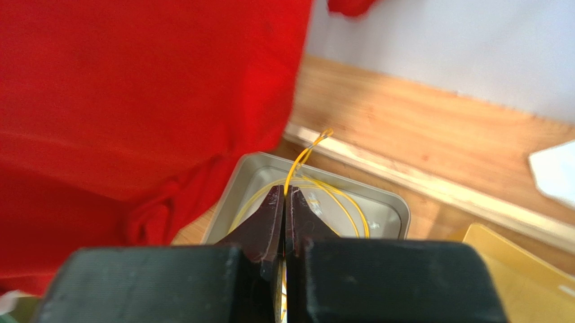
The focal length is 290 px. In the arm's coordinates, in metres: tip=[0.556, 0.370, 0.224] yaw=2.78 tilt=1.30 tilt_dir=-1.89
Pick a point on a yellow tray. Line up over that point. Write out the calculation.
Yellow tray: pixel (536, 287)
Spot straight below the gripper: (314, 245)
Gap right in the picture ≈ 0.210 m
Gap up in the picture ≈ -0.046 m
Picture right, in the arm's axes = (cos(yaw), sin(yaw)) = (cos(2.78), sin(2.78)) = (-0.935, 0.354)
Picture up, in the arm's axes = (-sin(yaw), cos(yaw)) = (-0.354, -0.935)
Move = gap right × picture right + gap up × picture up = 0.210 × (-0.935, 0.354) + (-0.046) × (-0.354, -0.935) = (-0.180, 0.117) m
Goal = tip + move = (0.556, 0.370) + (-0.180, 0.117) = (0.376, 0.487) m
Length of the move = √((-0.180)² + 0.117²) = 0.215 m
Lined up already (within 0.02 m)? 0.215 ≥ 0.02, so no
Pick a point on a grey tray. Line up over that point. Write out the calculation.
Grey tray: pixel (262, 168)
Spot straight below the gripper: (314, 245)
Gap right in the picture ≈ -0.058 m
Gap up in the picture ≈ 0.092 m
Picture right, in the arm's axes = (cos(yaw), sin(yaw)) = (cos(2.78), sin(2.78)) = (-0.935, 0.354)
Picture up, in the arm's axes = (-sin(yaw), cos(yaw)) = (-0.354, -0.935)
Move = gap right × picture right + gap up × picture up = -0.058 × (-0.935, 0.354) + 0.092 × (-0.354, -0.935) = (0.022, -0.107) m
Goal = tip + move = (0.556, 0.370) + (0.022, -0.107) = (0.578, 0.263) m
Length of the move = √(0.022² + (-0.107)²) = 0.109 m
Lined up already (within 0.02 m)? 0.109 ≥ 0.02, so no
